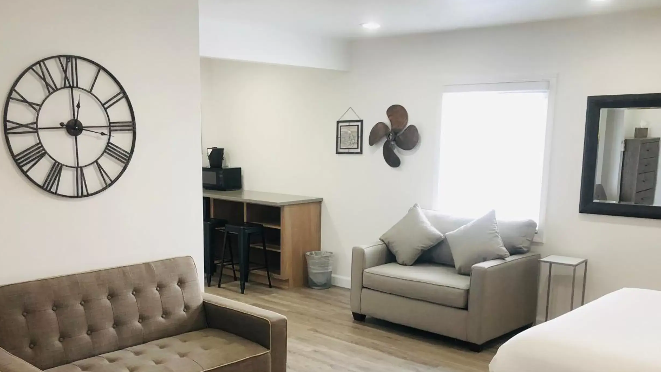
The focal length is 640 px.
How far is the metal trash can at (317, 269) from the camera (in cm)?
651.2
